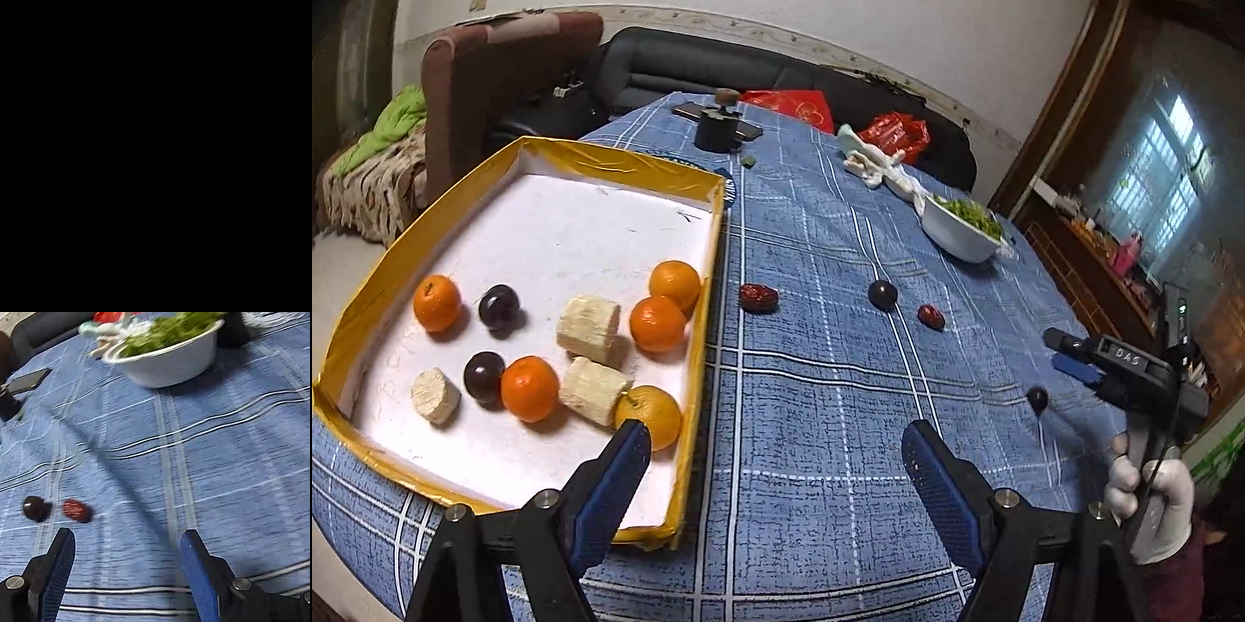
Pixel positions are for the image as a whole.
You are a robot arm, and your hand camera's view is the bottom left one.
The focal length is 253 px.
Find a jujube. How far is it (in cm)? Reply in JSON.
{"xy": [76, 510], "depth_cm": 22.3}
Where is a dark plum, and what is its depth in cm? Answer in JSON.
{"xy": [35, 507], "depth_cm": 24.8}
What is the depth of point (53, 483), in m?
0.279
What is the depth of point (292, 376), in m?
0.207
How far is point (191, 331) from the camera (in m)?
0.235
